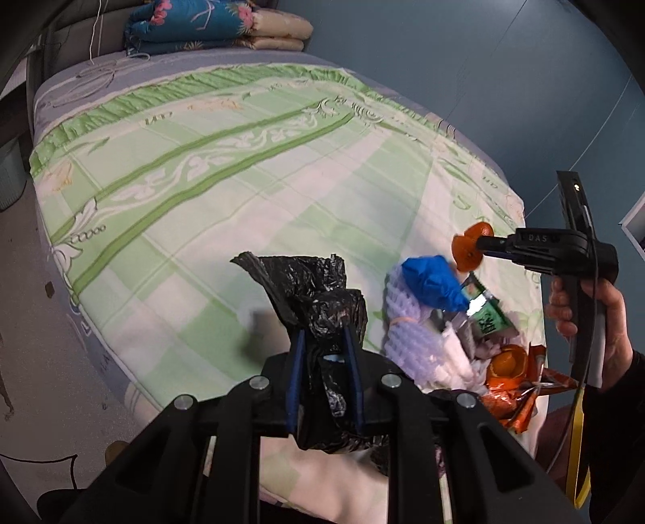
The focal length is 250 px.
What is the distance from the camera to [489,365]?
0.725 ft

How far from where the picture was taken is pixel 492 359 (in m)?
0.22

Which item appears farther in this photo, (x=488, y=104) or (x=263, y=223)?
(x=488, y=104)

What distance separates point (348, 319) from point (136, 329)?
151 millimetres

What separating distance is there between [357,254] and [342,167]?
0.18 meters

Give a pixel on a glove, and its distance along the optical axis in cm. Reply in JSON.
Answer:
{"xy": [433, 279], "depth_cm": 19.4}

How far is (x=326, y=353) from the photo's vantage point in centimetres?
10.8

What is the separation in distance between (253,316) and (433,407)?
14.7cm

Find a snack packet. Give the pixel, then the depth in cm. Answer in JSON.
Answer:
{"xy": [486, 312], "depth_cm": 21.0}

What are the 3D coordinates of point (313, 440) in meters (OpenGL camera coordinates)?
(-0.004, -0.068, -0.086)

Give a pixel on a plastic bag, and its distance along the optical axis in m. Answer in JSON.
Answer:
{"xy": [318, 306], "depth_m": 0.123}

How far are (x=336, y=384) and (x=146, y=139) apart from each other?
39.9cm

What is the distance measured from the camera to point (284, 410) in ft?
0.21

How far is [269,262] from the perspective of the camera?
0.481 feet

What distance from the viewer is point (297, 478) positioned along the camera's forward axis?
0.12m

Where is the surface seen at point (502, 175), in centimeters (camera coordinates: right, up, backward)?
(105.4, 57.6, -108.6)

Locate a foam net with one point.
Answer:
[407,334]

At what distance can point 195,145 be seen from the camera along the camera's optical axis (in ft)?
0.93

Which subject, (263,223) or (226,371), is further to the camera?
(263,223)

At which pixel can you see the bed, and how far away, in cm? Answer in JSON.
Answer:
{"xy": [250, 169], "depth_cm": 28.8}

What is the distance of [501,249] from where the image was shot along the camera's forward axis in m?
0.23

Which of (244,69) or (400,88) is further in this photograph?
(400,88)
